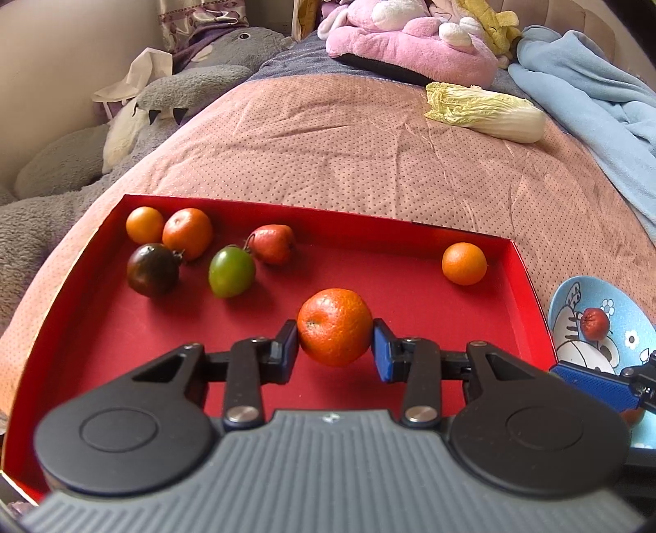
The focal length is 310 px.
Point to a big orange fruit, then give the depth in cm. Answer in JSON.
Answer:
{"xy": [334, 326], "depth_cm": 13.2}

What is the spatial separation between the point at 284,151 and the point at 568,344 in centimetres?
35.1

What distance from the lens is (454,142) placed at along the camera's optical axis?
38.4cm

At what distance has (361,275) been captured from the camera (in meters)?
0.224

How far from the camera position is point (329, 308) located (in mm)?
137

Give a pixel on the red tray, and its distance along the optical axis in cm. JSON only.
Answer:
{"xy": [410, 230], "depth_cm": 22.7}

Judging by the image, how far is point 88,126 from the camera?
0.824 meters

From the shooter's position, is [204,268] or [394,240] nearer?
[204,268]

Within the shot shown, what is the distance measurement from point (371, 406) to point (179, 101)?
0.790 metres

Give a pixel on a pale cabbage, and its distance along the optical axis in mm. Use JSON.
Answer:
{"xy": [488, 111], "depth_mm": 394}

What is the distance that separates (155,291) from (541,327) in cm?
26.6

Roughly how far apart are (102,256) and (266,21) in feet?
6.431

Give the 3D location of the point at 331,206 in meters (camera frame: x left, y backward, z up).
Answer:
(0.001, -0.276, 0.042)

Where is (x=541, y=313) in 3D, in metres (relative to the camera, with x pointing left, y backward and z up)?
(-0.150, -0.178, -0.044)

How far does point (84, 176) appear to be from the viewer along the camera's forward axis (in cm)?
65.0

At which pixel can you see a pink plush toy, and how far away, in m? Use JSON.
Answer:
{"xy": [410, 45], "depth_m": 0.463}

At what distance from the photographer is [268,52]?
98.8 cm

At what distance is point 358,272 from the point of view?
226mm

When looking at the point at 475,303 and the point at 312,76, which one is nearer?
the point at 475,303

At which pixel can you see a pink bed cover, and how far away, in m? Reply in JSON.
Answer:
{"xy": [349, 156], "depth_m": 0.336}

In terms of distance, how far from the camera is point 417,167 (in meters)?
0.334

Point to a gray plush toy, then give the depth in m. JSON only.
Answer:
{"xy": [213, 70], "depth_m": 0.751}

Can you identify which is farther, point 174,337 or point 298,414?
point 174,337
